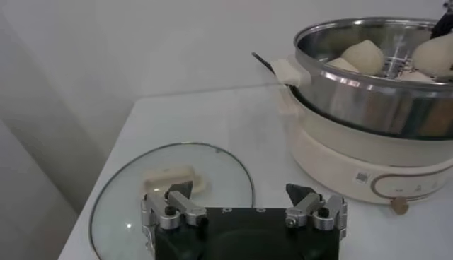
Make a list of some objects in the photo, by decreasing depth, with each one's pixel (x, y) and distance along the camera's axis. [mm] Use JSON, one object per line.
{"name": "glass pot lid", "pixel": [219, 179], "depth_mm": 443}
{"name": "white steamed bun", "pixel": [366, 56], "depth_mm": 418}
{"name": "white steamed bun", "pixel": [340, 63], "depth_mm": 380}
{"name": "white steamed bun", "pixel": [416, 75], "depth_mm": 354}
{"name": "white electric cooker", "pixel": [354, 164], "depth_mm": 354}
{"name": "white steamed bun", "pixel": [434, 56], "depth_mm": 347}
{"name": "metal steamer basket", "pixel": [382, 104], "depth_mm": 287}

